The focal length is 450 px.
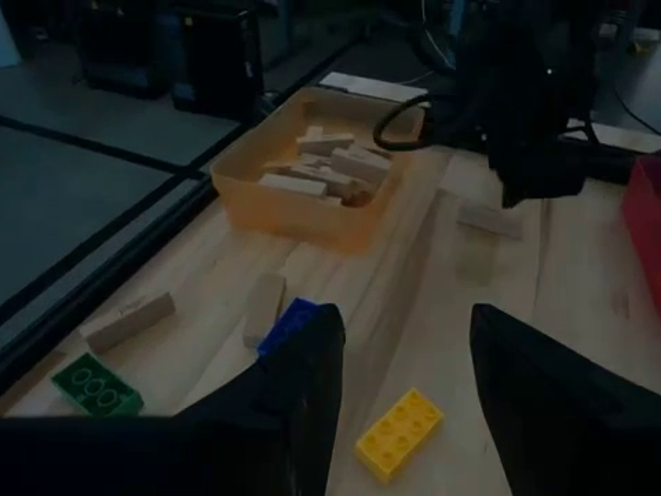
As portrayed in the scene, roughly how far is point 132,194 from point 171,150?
37.7 centimetres

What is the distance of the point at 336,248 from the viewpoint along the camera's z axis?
491 mm

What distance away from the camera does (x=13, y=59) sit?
9.717 ft

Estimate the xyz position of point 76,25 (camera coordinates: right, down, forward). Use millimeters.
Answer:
(-1384, -1219, 2564)

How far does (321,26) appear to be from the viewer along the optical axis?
12.158ft

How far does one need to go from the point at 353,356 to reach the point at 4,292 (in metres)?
1.622

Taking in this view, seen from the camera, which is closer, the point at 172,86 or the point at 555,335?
the point at 555,335

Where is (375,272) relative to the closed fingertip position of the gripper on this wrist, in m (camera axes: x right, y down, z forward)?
(0.028, 0.005, 0.358)

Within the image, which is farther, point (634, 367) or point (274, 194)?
point (274, 194)

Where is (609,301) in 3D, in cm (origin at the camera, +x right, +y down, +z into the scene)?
(28.4, 5.4, 42.8)

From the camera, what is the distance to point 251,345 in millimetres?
397

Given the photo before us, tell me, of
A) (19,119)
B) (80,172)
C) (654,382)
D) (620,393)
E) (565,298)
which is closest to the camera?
(620,393)

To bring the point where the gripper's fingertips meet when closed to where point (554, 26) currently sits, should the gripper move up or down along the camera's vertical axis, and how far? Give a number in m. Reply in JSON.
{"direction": "up", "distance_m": 0.169}

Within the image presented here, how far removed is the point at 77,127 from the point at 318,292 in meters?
2.465

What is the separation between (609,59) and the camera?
10.059 ft

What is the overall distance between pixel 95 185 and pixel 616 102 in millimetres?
2980

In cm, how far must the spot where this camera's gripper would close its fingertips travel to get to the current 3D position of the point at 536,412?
4.0

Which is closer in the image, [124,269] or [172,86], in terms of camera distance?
[124,269]

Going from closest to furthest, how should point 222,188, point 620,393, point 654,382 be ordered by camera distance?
1. point 620,393
2. point 654,382
3. point 222,188

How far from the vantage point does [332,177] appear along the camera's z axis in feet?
1.738

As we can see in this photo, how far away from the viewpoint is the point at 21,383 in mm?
378

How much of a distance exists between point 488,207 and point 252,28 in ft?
6.971

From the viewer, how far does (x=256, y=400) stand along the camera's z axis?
6.2 centimetres

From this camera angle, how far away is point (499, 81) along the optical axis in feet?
1.019

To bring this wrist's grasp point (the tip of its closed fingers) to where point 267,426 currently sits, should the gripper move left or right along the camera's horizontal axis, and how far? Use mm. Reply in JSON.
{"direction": "left", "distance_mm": 27}

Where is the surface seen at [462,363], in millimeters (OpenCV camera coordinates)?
(116, 101, 381)

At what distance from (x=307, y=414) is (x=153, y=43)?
2.822 meters
